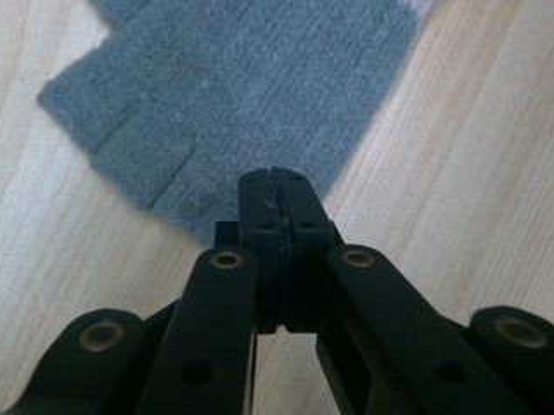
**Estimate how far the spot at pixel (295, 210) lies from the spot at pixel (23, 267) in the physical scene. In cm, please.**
9 cm

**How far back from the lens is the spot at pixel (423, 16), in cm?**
14 cm

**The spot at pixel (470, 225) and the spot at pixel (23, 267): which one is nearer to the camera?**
The spot at pixel (23, 267)

